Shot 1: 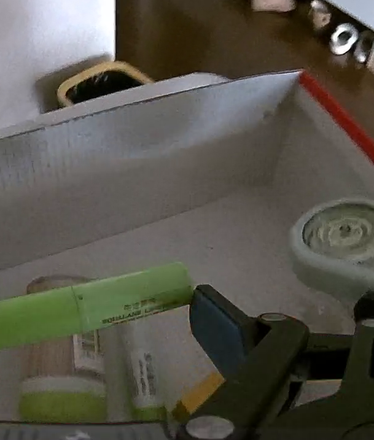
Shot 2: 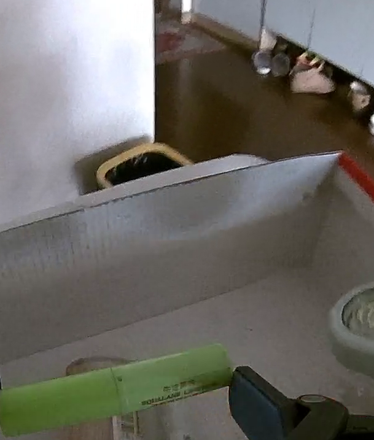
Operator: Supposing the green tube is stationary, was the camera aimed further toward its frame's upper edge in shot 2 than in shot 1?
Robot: yes
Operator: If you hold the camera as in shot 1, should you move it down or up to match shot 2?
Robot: up
